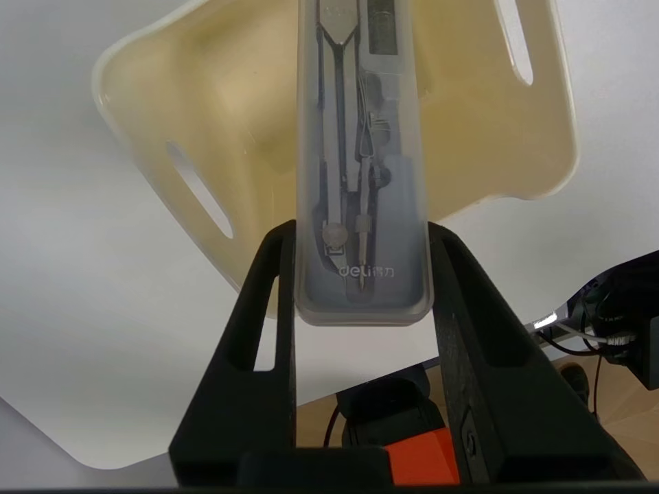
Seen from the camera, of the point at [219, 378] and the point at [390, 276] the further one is the point at [390, 276].
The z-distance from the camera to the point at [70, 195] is 26 centimetres.
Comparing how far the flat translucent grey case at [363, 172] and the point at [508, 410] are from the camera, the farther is the flat translucent grey case at [363, 172].
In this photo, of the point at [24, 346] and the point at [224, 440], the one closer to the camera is the point at [224, 440].
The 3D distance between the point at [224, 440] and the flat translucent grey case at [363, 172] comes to 7 centimetres.
